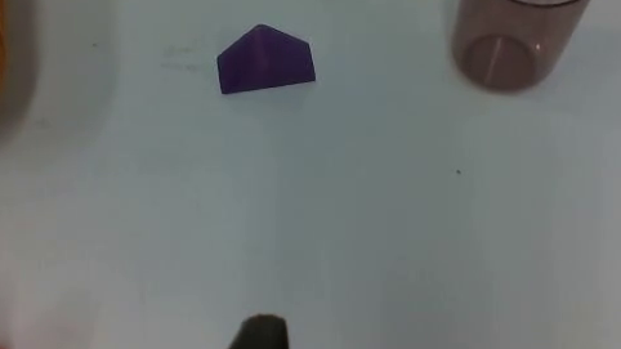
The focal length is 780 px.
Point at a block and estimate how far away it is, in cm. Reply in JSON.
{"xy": [264, 61], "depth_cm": 46.0}
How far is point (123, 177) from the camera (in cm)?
45.8
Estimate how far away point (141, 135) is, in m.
0.470
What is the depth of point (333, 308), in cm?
42.1
